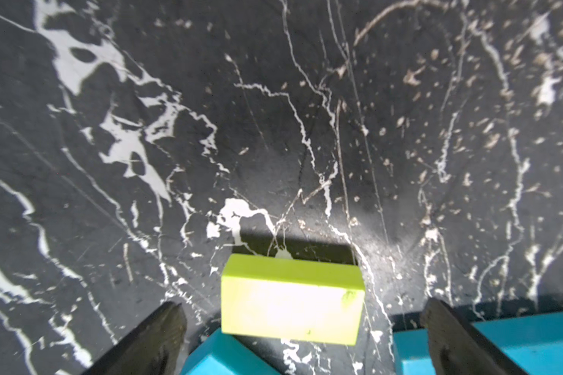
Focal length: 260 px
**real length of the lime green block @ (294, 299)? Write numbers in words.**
Six centimetres

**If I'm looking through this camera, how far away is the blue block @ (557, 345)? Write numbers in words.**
Eleven centimetres

